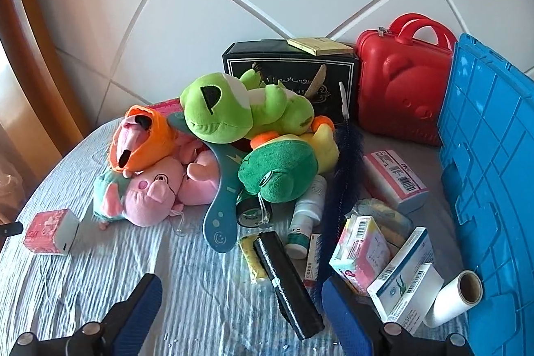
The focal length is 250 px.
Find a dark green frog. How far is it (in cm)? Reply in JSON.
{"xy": [276, 170], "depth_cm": 30.5}
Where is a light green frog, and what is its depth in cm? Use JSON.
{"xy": [240, 107], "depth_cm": 31.5}
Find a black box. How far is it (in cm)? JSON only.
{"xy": [289, 70], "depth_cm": 44.3}
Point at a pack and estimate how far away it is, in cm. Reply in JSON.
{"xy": [50, 231], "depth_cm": 38.8}
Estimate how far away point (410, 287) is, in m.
0.258
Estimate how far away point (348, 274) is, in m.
0.276
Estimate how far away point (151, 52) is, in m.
0.568
